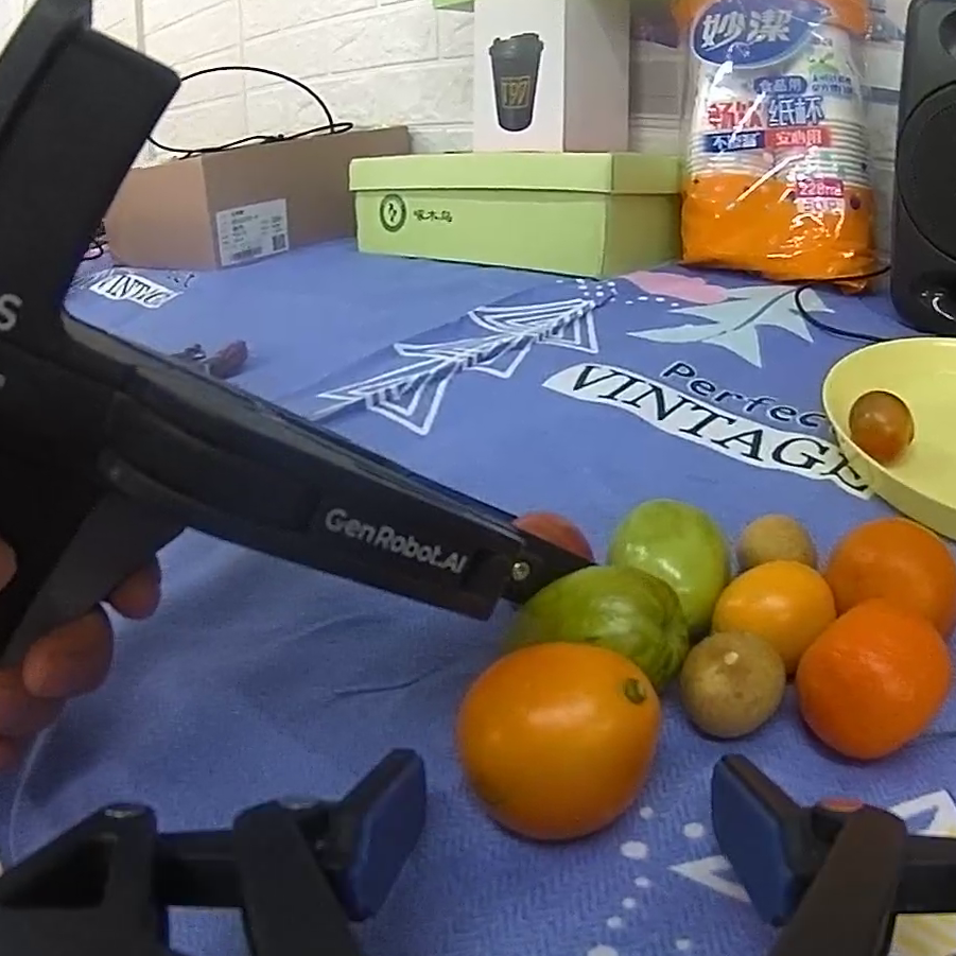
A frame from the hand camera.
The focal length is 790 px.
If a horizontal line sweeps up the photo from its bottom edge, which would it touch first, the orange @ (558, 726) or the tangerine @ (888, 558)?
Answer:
the orange
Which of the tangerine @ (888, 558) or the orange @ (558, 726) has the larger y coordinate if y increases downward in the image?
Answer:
the orange
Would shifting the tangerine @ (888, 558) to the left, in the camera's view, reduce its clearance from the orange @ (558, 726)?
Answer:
yes
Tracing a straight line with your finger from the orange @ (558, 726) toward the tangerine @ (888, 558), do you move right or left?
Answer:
right
